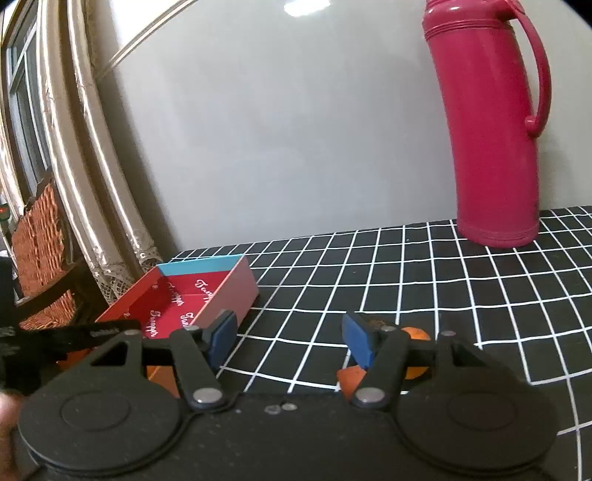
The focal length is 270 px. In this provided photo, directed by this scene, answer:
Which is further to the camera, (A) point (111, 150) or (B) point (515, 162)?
(A) point (111, 150)

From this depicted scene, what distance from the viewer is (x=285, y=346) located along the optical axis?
0.254m

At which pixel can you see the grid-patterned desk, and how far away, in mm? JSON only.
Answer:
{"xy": [407, 266], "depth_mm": 310}

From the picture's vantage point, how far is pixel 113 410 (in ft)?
0.142

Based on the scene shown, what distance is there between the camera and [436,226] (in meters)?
0.372

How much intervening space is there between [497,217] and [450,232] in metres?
0.085

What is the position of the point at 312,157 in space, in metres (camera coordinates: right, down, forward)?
(0.038, -0.157, 0.444)

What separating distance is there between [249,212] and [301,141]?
183 millimetres

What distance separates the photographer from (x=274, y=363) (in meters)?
0.238

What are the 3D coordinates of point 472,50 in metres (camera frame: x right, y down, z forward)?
(0.198, -0.217, 0.185)

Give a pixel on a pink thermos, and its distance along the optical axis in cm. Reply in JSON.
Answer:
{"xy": [492, 148], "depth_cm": 23.1}

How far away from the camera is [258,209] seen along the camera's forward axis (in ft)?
1.752

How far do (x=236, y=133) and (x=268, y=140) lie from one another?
6.8 cm

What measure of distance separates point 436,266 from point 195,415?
1.017 ft

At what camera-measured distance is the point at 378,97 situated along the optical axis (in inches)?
14.04

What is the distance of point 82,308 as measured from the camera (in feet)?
2.133

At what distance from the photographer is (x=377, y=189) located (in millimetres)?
428

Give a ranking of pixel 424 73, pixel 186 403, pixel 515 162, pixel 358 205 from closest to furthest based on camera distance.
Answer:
pixel 186 403
pixel 515 162
pixel 424 73
pixel 358 205

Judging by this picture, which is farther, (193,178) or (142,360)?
(193,178)
